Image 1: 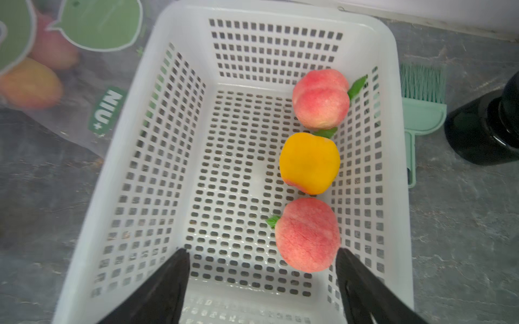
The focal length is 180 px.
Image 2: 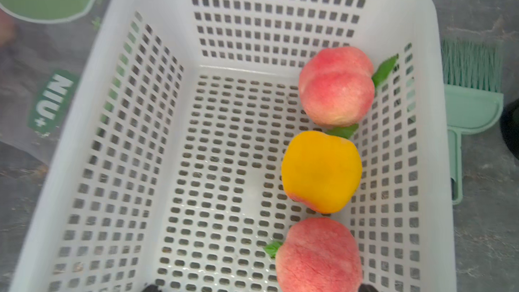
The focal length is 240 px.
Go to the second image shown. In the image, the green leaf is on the right.
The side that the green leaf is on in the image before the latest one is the right.
